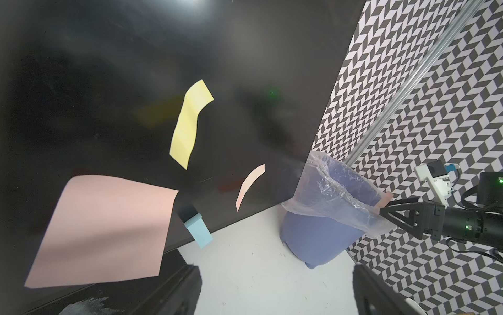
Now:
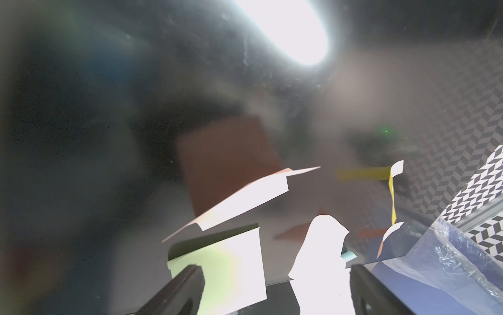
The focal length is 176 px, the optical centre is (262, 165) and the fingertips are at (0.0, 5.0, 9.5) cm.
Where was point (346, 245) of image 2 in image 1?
[194, 207]
